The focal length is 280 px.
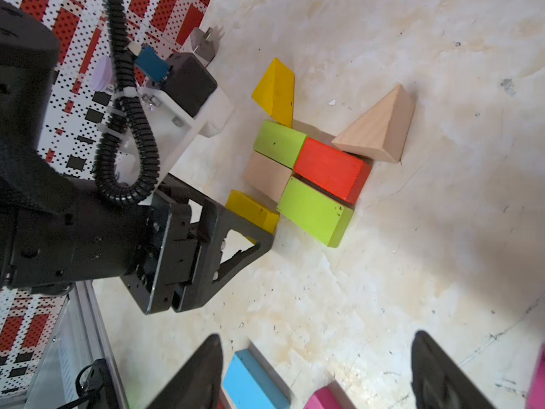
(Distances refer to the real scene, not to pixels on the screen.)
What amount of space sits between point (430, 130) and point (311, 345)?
165mm

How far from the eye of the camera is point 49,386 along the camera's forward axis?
0.555 m

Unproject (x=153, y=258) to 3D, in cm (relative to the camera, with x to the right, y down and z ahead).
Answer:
(-7.0, 3.0, 18.1)

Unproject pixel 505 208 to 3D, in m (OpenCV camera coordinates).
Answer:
(0.128, 0.002, 0.138)

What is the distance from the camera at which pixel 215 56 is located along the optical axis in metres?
0.397

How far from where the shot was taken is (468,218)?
0.491 ft

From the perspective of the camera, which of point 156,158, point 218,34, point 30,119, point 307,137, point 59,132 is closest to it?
point 30,119

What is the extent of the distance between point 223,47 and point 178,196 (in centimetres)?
26.8

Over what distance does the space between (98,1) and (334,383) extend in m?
0.549

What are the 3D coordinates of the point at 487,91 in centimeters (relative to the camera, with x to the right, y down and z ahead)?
(13.2, -6.4, 15.3)

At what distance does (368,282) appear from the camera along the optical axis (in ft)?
0.610

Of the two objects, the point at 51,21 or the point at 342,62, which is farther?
the point at 51,21

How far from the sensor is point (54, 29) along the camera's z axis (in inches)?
16.92

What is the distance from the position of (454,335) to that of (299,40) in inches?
10.71

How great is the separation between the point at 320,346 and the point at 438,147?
152 mm

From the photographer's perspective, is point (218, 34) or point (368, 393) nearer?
point (368, 393)

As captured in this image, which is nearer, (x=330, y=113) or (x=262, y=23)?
(x=330, y=113)

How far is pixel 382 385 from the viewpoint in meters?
0.169

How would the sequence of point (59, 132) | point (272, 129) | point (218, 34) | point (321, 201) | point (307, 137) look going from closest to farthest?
point (321, 201) < point (307, 137) < point (272, 129) < point (218, 34) < point (59, 132)

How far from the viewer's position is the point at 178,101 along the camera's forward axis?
18.5 cm

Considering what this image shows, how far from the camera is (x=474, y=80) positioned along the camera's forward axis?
15.9 centimetres

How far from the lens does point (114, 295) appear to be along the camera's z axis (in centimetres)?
45.8

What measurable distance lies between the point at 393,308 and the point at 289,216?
98mm
